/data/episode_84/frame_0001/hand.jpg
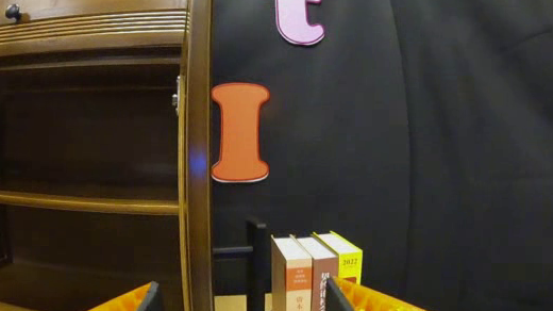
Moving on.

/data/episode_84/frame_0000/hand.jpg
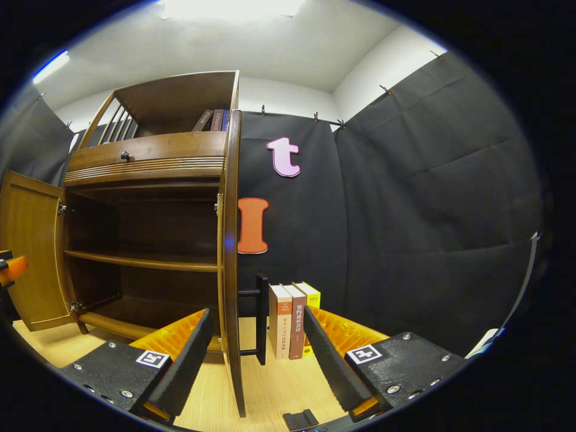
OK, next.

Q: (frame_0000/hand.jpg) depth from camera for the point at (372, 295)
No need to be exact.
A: 0.87 m
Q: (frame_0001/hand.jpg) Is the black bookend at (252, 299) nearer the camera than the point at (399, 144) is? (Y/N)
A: Y
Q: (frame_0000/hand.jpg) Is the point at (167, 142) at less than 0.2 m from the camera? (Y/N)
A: N
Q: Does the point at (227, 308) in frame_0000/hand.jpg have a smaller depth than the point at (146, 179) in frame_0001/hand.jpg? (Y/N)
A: Y
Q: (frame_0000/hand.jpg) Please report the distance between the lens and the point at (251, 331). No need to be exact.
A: 0.70 m
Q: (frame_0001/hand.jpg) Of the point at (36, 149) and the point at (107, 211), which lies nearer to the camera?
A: the point at (107, 211)
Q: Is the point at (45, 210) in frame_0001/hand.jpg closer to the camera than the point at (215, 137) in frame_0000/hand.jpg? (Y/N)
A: N
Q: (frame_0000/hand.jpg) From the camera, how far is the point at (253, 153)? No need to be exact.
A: 1.05 m
